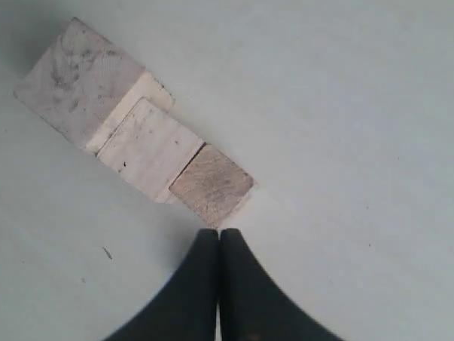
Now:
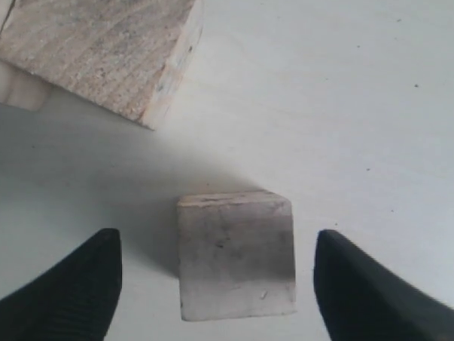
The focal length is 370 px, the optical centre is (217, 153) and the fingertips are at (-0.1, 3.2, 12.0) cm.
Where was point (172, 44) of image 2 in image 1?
[236, 203]
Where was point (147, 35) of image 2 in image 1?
[228, 197]
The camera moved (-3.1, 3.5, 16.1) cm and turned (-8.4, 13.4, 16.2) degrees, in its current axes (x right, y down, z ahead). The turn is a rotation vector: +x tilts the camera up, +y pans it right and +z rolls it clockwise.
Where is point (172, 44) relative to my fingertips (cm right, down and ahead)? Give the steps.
In image 1: (236, 203)
Lens distortion: small
Corrected for the turn = (236, 203) rotated by (8.4, -13.4, -16.2) degrees = (156, 154)
Disparity in y = 154 - 44 = 110 px
Pixels from centre = 154 - 153 = 1 px
Depth = (focal length · move down - pixels from centre · move ahead) / disparity = (370 · 3.5 - 1 · 16.1) / 110 = (1295 - 16.1) / 110 = 1278.9 / 110 = 11.6 cm
Right of the camera = (x - centre x) · depth / focal length = (172 - 217) · 11.6 / 370 = -1.4 cm
Down from the camera = (y - centre y) · depth / focal length = (44 - 153) · 11.6 / 370 = -3.4 cm
Offset = (right, down, depth) - fingertips = (-1.4, -3.4, 11.6) - (-0.1, 3.2, 12.0) = (-1.3, -6.6, -0.4) cm
Would the fingertips close on that exact spot? no
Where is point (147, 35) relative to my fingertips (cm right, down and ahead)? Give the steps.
In image 1: (228, 197)
Lens distortion: small
Corrected for the turn = (228, 197) rotated by (8.4, -13.4, -16.2) degrees = (146, 151)
Disparity in y = 151 - 35 = 116 px
Pixels from centre = 151 - 153 = -2 px
Depth = (focal length · move down - pixels from centre · move ahead) / disparity = (370 · 3.5 - (-2) · 16.1) / 116 = (1295 - (-32.2)) / 116 = 1327.2 / 116 = 11.4 cm
Right of the camera = (x - centre x) · depth / focal length = (147 - 217) · 11.4 / 370 = -2.2 cm
Down from the camera = (y - centre y) · depth / focal length = (35 - 153) · 11.4 / 370 = -3.6 cm
Offset = (right, down, depth) - fingertips = (-2.2, -3.6, 11.4) - (-0.1, 3.2, 12.0) = (-2.1, -6.8, -0.6) cm
Would the fingertips close on that exact spot? no
